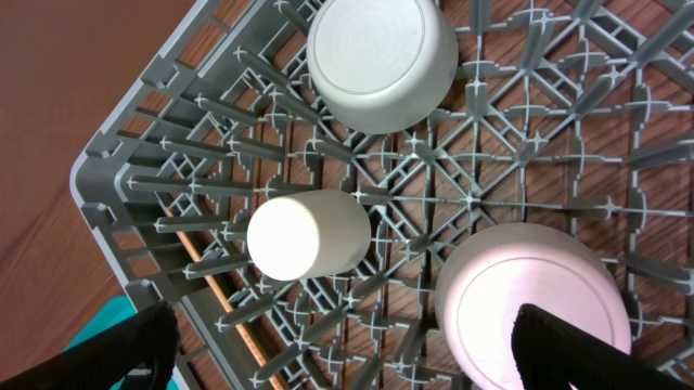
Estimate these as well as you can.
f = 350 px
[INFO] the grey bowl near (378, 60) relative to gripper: 2 cm to the right / 5 cm up / 18 cm forward
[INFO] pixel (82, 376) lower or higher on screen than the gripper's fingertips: lower
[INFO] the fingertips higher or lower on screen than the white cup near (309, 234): lower
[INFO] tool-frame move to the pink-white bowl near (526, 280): 10 cm to the right / 6 cm down / 9 cm forward
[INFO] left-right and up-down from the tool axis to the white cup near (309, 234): 2 cm to the left / 5 cm down
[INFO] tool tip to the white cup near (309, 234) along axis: 13 cm
